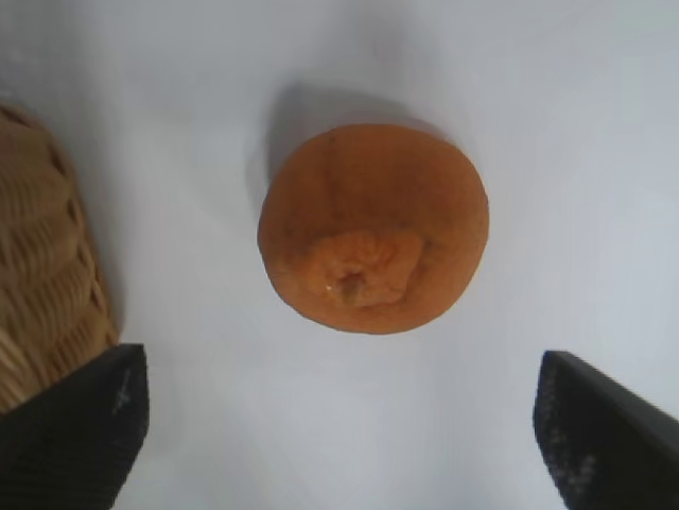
Find the distance between the point at 232,97 and the camera. [centimeters] A rough figure will do. Leave out the unit.
22
Which one's further back, the orange located at 371,227 or the point at 610,397?
orange located at 371,227
Distance of the point at 492,147 from the lens? [centimeters] A rough figure will do. Leave out the unit.
22
How far away from the viewer does the point at 499,85 sit? [centimeters] A rough figure will do. Leave out the unit.
21
